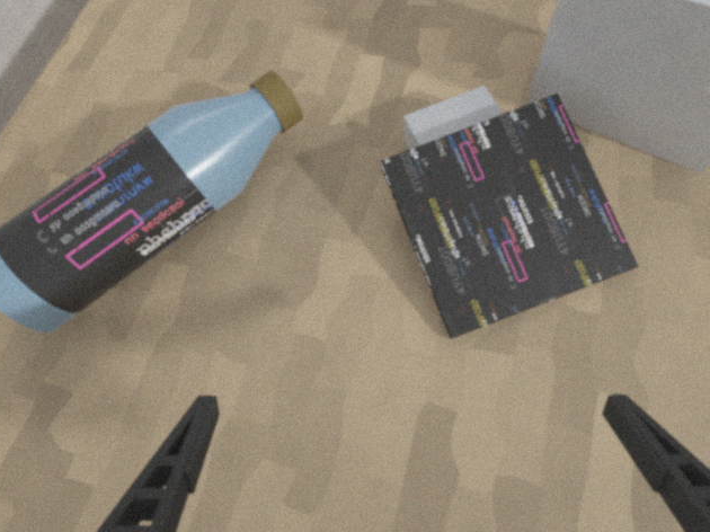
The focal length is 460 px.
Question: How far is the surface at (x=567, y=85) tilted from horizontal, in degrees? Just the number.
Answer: 90

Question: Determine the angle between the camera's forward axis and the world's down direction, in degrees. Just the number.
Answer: 23

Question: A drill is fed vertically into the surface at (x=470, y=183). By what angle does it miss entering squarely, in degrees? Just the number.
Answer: 17

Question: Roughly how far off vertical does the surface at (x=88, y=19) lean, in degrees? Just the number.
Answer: 90

